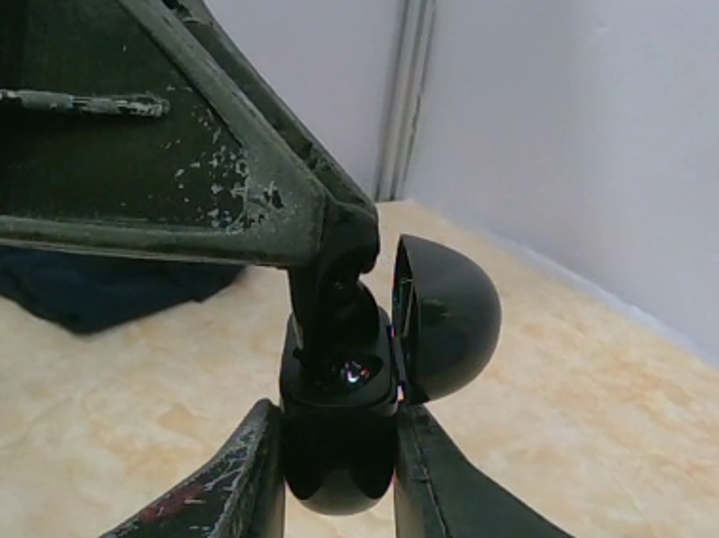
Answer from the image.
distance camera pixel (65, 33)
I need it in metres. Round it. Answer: Roughly 0.13 metres.
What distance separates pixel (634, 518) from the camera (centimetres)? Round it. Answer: It's about 46 centimetres away.
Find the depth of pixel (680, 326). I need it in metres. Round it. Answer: 0.71 metres, roughly.
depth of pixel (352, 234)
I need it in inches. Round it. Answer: Roughly 5 inches from the viewpoint.
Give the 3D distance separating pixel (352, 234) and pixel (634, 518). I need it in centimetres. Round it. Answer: Estimated: 41 centimetres.
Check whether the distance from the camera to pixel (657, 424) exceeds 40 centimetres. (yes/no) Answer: yes
